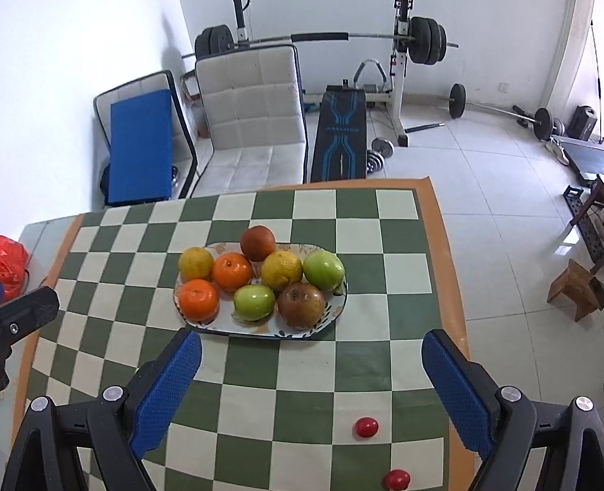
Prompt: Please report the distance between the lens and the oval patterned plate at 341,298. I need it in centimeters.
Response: approx. 41.2 cm

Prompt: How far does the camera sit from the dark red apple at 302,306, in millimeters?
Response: approx. 372 mm

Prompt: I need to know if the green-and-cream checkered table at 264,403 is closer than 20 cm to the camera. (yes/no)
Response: no

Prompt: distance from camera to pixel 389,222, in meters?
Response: approx. 0.508 m

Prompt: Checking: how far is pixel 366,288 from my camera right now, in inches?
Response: approx. 17.4 in

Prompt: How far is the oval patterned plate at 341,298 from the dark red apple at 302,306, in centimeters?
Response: approx. 6.8 cm

